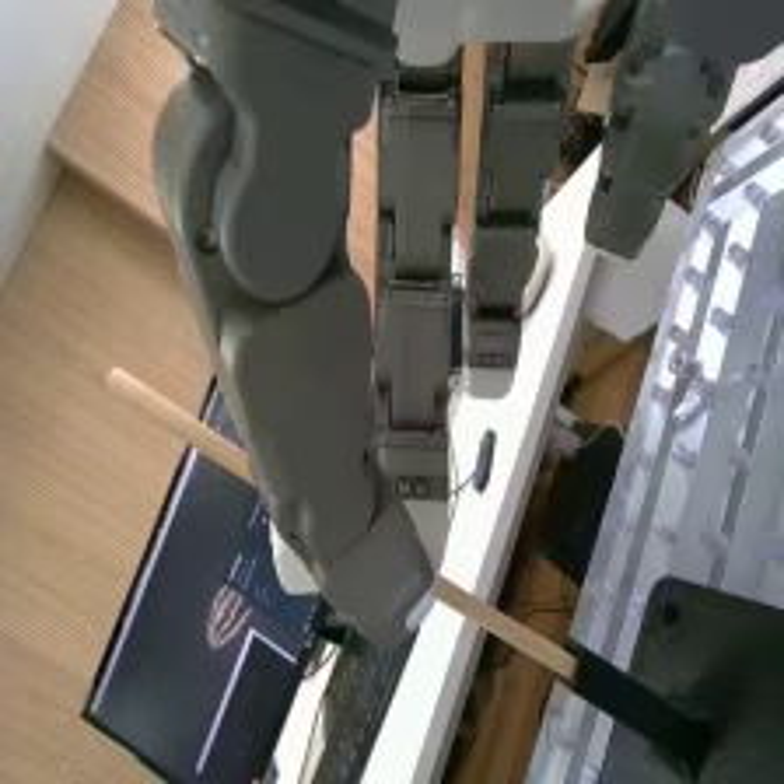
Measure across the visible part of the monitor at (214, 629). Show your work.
True size ≈ 33.0 cm
Endpoints: (127, 595), (306, 666)
Size in the image = √((306 − 127)² + (666 − 595)²) = 193 px
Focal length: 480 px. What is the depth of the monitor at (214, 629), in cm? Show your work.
Distance = focal length × true size ÷ size in the image = 480 × 33.0 ÷ 193 = 82.1 cm
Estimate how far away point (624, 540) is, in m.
0.211
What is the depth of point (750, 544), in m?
0.172
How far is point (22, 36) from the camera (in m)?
1.876
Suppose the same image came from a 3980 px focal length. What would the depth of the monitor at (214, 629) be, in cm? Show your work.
Distance = focal length × true size ÷ size in the image = 3980 × 33.0 ÷ 193 = 680.5 cm
